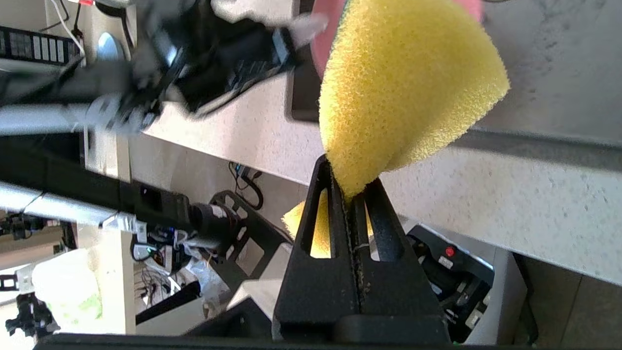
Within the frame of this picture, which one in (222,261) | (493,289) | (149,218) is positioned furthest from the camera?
(493,289)

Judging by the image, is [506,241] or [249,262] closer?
[506,241]

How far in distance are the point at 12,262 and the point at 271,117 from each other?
2220mm

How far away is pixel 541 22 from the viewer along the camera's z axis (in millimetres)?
347

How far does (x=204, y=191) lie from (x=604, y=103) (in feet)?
7.357

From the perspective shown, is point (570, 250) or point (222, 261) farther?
point (222, 261)

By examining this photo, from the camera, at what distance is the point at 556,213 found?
0.312 m

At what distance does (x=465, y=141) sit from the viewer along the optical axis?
0.374 metres

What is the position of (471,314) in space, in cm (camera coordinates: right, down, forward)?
(52.5, 45.6, 102.3)

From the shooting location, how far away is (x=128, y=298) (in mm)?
1235

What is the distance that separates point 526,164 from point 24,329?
261.1 centimetres

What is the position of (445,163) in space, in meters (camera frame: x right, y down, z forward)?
(0.164, -0.014, 0.384)

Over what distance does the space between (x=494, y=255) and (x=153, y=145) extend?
8.732ft

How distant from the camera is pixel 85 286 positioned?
1.403 meters

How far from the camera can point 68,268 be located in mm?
1424

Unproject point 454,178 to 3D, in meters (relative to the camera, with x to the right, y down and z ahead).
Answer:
(0.172, 0.004, 0.378)

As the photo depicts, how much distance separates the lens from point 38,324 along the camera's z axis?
73.10 inches

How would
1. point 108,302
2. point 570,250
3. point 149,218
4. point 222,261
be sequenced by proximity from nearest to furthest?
1. point 570,250
2. point 149,218
3. point 222,261
4. point 108,302

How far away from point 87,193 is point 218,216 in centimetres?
23.6

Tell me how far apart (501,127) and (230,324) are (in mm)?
382

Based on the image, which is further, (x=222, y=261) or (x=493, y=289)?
(x=493, y=289)

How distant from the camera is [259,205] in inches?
75.82

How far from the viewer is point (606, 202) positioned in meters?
0.288
